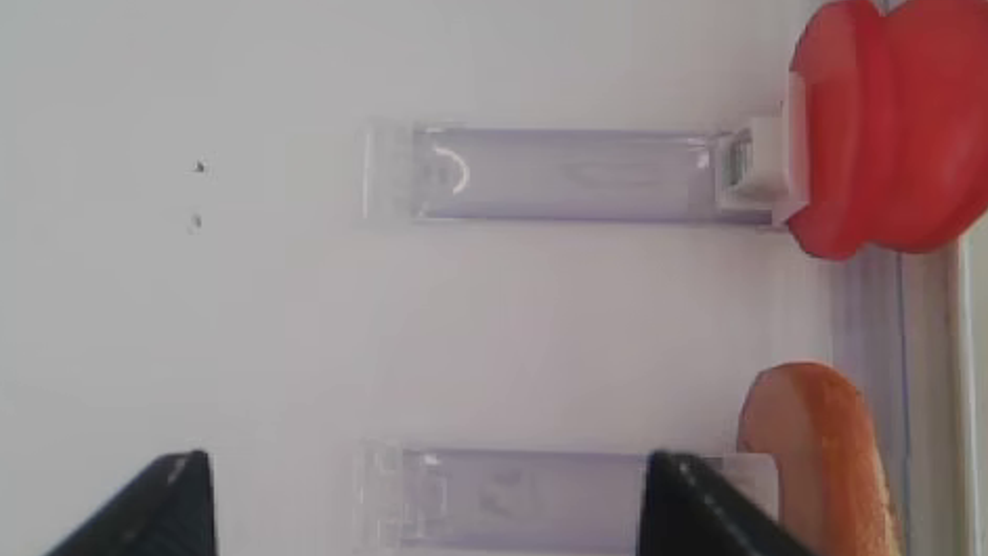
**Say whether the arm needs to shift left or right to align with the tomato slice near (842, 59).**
Right

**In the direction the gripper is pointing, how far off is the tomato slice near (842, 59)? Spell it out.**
One hundred ninety-six millimetres

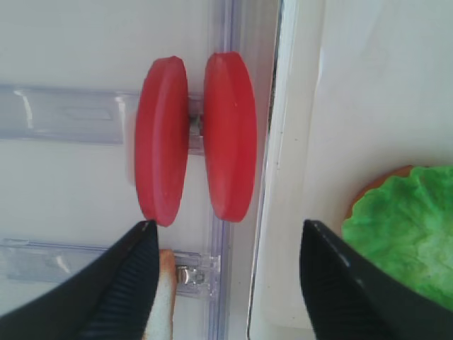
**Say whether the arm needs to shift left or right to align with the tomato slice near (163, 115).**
Left

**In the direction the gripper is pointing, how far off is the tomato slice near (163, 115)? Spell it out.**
Twenty-seven millimetres

